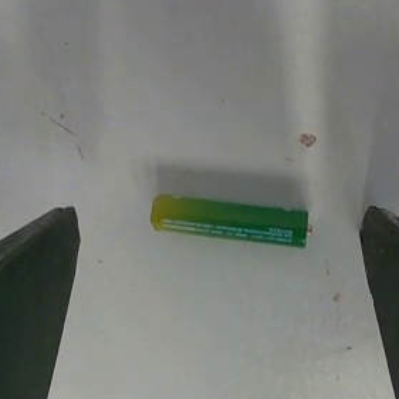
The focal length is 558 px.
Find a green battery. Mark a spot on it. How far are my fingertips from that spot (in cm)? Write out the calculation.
Where the fingertips would meet: pixel (219, 222), depth ≈ 14.9 cm
Green battery: pixel (231, 220), depth ≈ 15.4 cm
Forward = object depth - fingertip depth = 15.4 - 14.9 = 0.5 cm
Right of the fingertips ≈ 0.3 cm
Down from the fingertips ≈ 0.0 cm
Total distance = √(forward² + right² + down²) = √(0.5² + 0.3² + 0.0²) = 0.6 cm
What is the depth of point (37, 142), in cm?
16.5
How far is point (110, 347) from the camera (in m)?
0.180
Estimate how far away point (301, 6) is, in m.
0.139
